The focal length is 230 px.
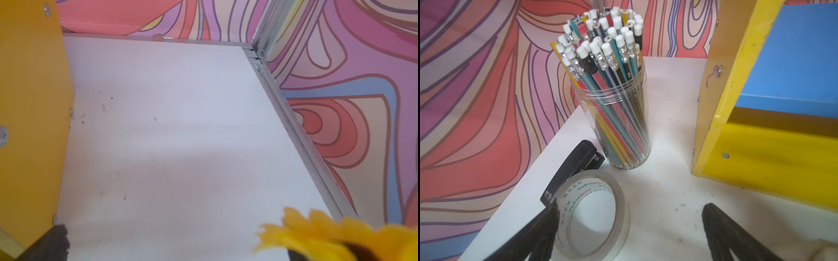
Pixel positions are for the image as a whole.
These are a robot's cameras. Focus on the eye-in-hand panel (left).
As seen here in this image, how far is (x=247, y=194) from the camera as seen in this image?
30.2cm

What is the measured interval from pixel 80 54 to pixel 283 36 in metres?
0.407

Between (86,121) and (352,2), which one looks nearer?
(86,121)

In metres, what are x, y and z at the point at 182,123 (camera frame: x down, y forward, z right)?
(-0.010, 0.333, -0.041)

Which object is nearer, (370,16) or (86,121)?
(86,121)

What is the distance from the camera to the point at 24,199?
14.8cm

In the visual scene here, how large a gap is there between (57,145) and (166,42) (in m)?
0.301

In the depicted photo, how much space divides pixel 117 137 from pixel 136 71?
129mm

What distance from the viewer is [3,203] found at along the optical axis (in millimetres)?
120

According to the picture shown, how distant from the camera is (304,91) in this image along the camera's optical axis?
1.524 feet

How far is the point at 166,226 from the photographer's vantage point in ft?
0.821

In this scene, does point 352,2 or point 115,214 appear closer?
point 115,214

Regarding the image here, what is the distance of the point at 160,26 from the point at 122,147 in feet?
0.930

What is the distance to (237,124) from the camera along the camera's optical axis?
36.3cm

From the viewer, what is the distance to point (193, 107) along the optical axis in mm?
358

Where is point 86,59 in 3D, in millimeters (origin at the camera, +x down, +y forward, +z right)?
(-110, 351, -205)

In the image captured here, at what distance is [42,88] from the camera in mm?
179

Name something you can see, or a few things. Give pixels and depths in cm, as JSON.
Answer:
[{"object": "metal rail", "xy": [302, 132], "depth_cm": 43.7}]
